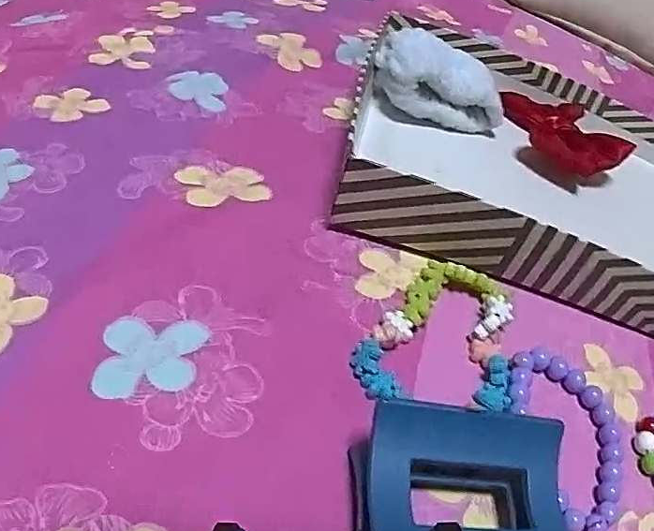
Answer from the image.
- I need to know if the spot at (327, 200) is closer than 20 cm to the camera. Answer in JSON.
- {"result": false}
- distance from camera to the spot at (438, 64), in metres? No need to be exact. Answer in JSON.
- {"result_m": 0.32}
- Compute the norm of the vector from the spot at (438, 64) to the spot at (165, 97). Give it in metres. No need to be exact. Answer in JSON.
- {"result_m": 0.16}
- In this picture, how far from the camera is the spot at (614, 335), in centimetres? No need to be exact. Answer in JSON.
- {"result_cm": 25}
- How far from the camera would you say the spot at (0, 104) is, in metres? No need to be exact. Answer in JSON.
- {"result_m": 0.28}
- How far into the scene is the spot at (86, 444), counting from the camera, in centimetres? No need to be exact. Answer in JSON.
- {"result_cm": 16}
